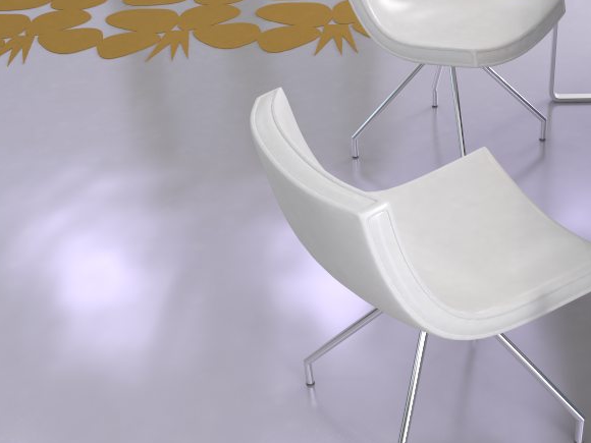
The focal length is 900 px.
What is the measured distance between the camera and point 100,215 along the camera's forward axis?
3027 millimetres

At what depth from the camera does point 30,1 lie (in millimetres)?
4876

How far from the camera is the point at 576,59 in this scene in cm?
367

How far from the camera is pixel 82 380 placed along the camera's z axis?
2.36m

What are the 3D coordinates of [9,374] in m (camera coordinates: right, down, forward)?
(-0.75, 0.40, 2.41)

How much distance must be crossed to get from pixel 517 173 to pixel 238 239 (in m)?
0.95

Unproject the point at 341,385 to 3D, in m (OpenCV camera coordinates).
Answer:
(0.12, 0.41, 2.24)

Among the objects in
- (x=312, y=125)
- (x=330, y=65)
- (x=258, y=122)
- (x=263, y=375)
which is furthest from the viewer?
(x=330, y=65)

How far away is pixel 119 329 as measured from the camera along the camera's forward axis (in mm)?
2517

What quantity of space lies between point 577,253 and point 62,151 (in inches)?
87.3

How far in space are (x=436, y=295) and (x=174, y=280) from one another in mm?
1147

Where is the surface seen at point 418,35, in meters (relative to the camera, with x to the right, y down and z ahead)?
(0.39, -0.58, 2.83)

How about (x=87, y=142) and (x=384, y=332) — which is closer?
(x=384, y=332)

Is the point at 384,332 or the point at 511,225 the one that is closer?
the point at 511,225

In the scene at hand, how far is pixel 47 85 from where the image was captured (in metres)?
3.96

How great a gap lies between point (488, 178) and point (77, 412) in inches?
45.4

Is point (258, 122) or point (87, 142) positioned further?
point (87, 142)

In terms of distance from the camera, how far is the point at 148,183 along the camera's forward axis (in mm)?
3168

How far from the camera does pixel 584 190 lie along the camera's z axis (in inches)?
112

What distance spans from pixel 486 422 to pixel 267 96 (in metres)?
0.92

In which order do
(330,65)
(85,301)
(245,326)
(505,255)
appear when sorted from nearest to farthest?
(505,255)
(245,326)
(85,301)
(330,65)

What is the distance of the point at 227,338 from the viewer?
2.43m

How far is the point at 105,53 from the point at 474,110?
1.76m
